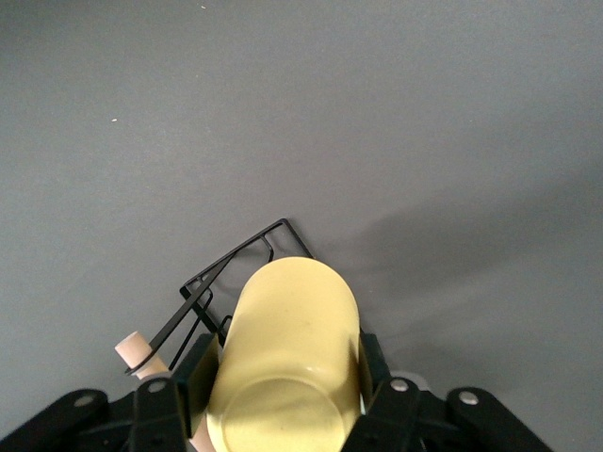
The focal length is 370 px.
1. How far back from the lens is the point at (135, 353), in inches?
8.7
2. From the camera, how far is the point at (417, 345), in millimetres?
366
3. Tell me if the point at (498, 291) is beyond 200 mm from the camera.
Yes
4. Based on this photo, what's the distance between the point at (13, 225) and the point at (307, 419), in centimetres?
39.6
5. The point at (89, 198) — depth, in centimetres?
35.7
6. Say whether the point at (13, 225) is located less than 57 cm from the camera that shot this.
Yes
